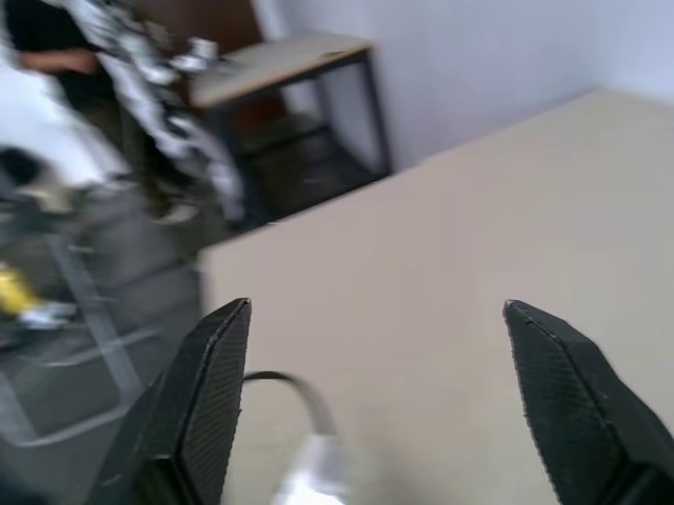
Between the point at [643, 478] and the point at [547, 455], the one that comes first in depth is the point at [643, 478].
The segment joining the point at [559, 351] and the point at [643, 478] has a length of 2 centimetres.
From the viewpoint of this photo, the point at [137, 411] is 7 centimetres away.
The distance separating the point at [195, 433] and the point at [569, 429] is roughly 7 centimetres.
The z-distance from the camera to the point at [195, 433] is 7 centimetres.
